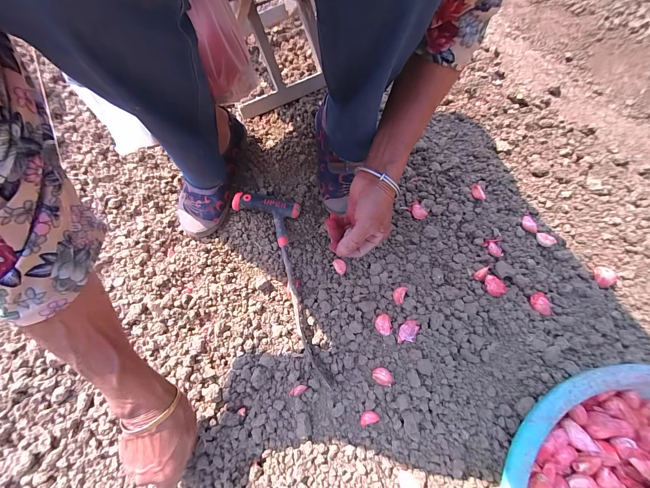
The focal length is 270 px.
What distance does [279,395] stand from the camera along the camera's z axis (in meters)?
0.398

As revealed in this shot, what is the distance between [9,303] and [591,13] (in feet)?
3.958

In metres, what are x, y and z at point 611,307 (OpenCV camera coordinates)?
(0.430, 0.095, 0.411)

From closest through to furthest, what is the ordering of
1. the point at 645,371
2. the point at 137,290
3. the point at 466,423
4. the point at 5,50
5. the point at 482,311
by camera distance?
the point at 5,50 → the point at 645,371 → the point at 466,423 → the point at 482,311 → the point at 137,290

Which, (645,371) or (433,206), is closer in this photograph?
(645,371)

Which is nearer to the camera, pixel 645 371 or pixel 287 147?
pixel 645 371

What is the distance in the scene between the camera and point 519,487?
25.8 cm

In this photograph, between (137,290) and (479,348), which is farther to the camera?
(137,290)

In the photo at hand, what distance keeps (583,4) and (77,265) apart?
1.177 metres

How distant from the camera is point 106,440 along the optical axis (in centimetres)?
38.6

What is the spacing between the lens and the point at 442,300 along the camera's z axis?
43.1 cm

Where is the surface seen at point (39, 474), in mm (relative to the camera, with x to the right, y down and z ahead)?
(-383, 308, 368)

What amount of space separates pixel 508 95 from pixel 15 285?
0.801 m

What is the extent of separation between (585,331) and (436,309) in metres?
0.213

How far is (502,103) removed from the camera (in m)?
0.573

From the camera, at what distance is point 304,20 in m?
0.564

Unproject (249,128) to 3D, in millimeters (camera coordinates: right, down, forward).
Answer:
(-160, -244, 583)

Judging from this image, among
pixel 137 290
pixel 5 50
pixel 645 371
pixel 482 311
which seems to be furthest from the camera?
pixel 137 290

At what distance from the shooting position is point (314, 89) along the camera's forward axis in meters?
0.614

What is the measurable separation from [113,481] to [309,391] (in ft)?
0.929

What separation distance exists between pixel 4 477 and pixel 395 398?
53.7cm

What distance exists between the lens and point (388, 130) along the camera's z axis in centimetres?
33.9

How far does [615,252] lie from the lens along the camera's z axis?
1.465 ft
